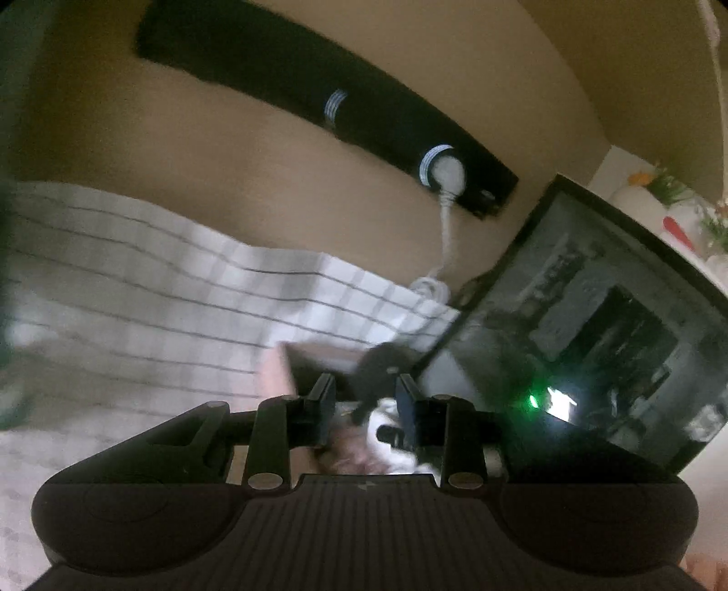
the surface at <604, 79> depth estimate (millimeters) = 324
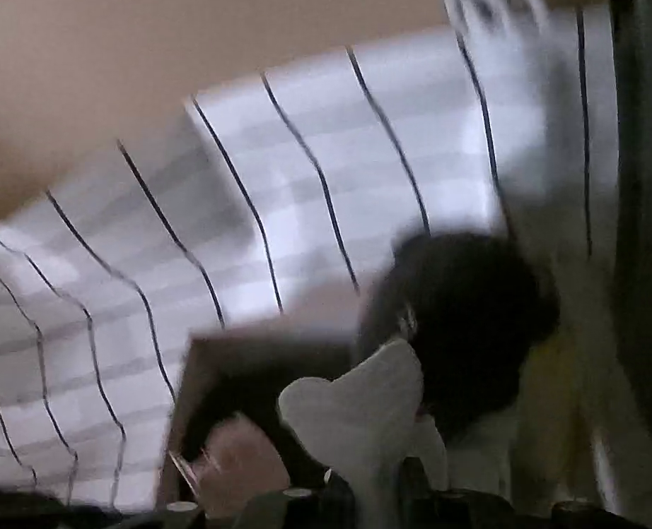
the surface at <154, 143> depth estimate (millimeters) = 288
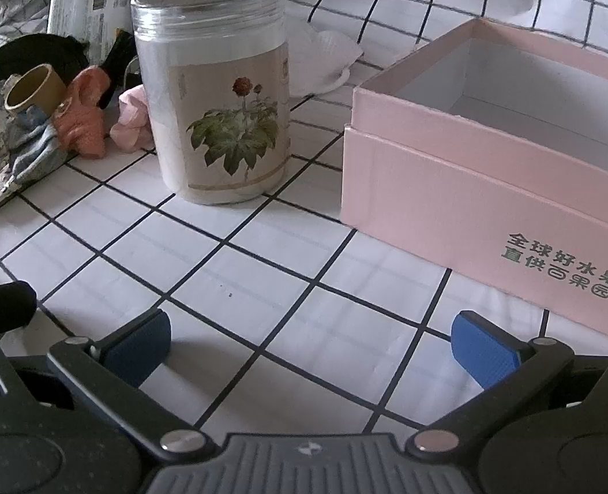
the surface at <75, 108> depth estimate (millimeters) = 243
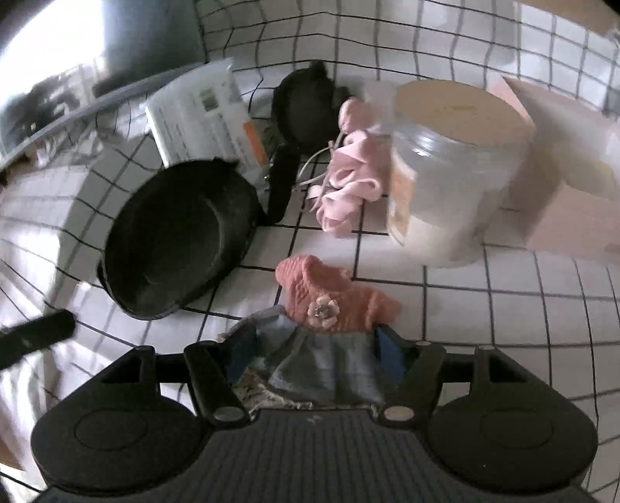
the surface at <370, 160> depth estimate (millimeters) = 181
